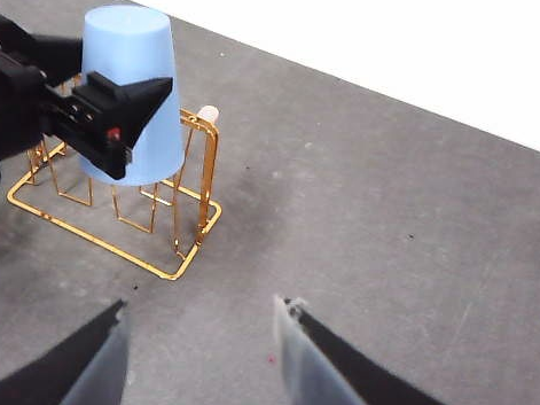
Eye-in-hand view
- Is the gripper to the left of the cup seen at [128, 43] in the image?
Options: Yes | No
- No
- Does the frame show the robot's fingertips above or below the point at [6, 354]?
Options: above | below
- above
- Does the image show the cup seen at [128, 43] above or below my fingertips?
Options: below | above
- above
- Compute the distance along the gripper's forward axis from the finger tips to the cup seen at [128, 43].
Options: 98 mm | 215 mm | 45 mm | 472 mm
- 215 mm
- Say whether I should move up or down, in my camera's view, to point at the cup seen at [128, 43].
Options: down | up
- up
